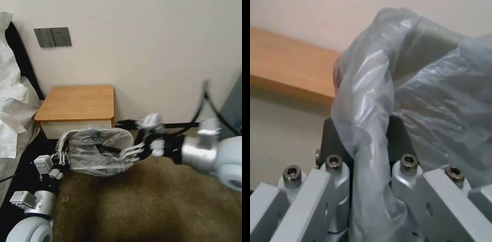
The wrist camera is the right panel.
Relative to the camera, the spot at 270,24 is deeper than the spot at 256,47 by 17.5cm.
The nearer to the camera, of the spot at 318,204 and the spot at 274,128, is the spot at 318,204.
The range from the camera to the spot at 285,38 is 54.4cm.
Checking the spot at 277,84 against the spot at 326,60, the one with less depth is the spot at 277,84.
